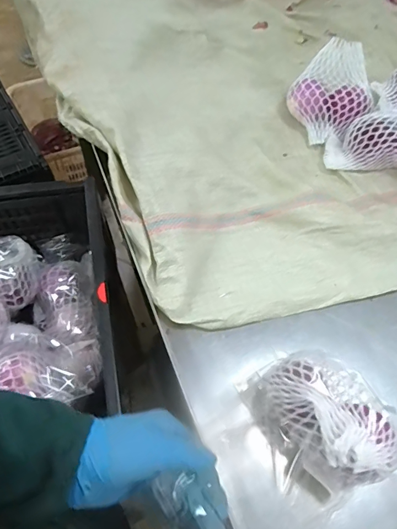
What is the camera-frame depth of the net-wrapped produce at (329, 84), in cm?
74.7
